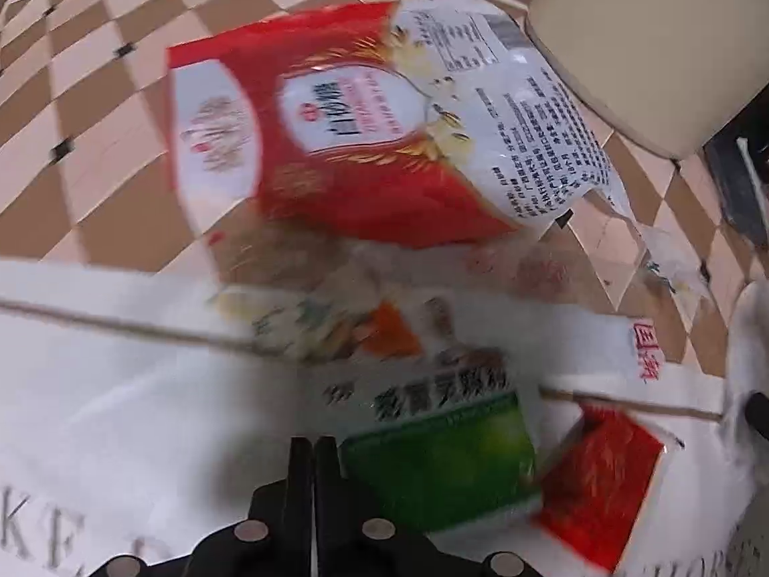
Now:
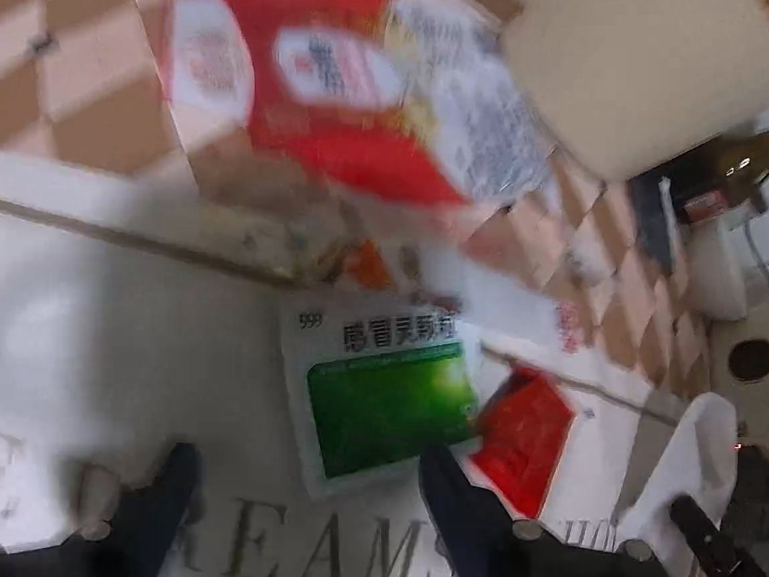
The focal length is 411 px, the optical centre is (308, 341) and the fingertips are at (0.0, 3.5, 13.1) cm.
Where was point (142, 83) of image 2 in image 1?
[153, 169]
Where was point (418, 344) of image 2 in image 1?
[463, 403]
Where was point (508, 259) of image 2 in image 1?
[566, 284]
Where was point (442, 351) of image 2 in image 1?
[492, 405]
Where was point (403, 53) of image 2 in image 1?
[416, 69]
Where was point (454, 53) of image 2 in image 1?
[473, 52]
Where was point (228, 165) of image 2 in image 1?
[242, 242]
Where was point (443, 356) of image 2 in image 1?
[494, 411]
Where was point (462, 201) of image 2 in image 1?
[505, 227]
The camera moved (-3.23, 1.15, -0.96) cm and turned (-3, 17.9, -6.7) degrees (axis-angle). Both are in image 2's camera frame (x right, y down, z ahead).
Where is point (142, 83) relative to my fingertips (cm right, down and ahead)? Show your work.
Match in image 1: (153, 169)
Lens distortion: too large to triangulate
Depth by eye ≈ 14.2 cm
Right of the camera ≈ -7.2 cm
Down from the camera ≈ -11.3 cm
Offset = (right, down, depth) - fingertips = (-7.2, -11.3, 14.2) - (0.0, 3.5, 13.1) = (-7.2, -14.8, 1.1) cm
Between the fingers? no
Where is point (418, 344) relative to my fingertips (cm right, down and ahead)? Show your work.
Match in image 1: (463, 403)
Lens distortion: small
Without the rotation = (463, 403) rotated by (3, -17.9, 6.7) degrees = (321, 387)
Disparity in x = 321 - 418 = -97 px
Pixels from centre = 321 - 308 = 13 px
Depth = (focal length · move right - pixels from centre · move ahead) / disparity = (411 · (-3.23) - 13 · (-0.96)) / (-97) = (-1327.53 - (-12.48)) / (-97) = -1315.05 / (-97) = 13.6 cm
Right of the camera = (x - centre x) · depth / focal length = (418 - 308) · 13.6 / 411 = 3.6 cm
Down from the camera = (y - centre y) · depth / focal length = (344 - 341) · 13.6 / 411 = 0.1 cm
Offset = (right, down, depth) - fingertips = (3.6, 0.1, 13.6) - (0.0, 3.5, 13.1) = (3.6, -3.4, 0.5) cm
Between the fingers? no
